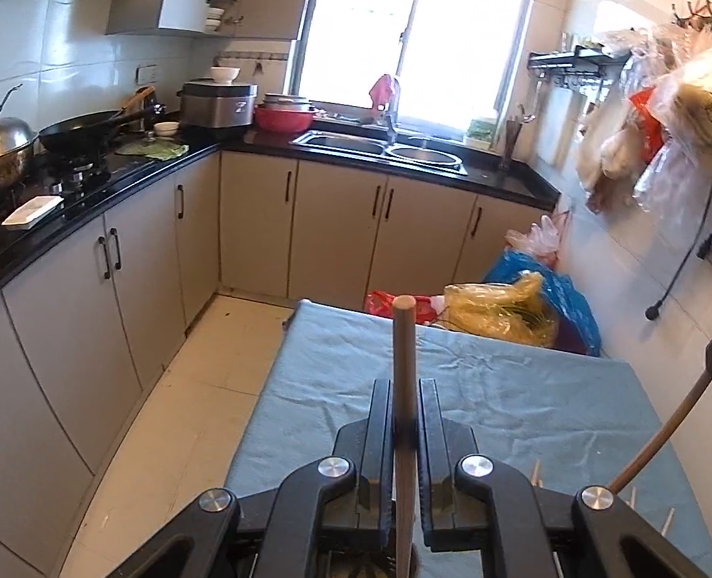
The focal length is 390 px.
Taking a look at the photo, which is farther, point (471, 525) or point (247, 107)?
point (247, 107)

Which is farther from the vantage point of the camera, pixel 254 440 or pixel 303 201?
pixel 303 201

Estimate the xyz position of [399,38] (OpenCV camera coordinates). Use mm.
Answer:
(192, -1326, 1725)

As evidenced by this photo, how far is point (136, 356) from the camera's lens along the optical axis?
3.827 ft

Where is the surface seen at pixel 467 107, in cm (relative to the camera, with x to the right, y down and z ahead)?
(57.7, -99.0, 186.0)

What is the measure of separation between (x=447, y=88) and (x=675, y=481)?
1.997 meters

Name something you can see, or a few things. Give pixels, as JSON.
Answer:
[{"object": "window", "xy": [421, 28]}, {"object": "round wooden chopstick", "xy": [404, 373]}]

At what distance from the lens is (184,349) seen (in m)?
1.532

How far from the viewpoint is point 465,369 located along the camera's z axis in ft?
2.024

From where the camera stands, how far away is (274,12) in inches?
63.60

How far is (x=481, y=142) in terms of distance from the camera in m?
1.878

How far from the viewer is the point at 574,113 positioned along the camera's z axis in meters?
1.279

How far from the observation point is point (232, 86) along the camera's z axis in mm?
1335

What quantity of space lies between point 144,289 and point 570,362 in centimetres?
124.8

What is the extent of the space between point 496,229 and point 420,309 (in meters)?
0.644

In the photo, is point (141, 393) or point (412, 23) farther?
point (412, 23)

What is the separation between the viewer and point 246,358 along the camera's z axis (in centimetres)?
155.2

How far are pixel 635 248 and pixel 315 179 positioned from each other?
119.3cm
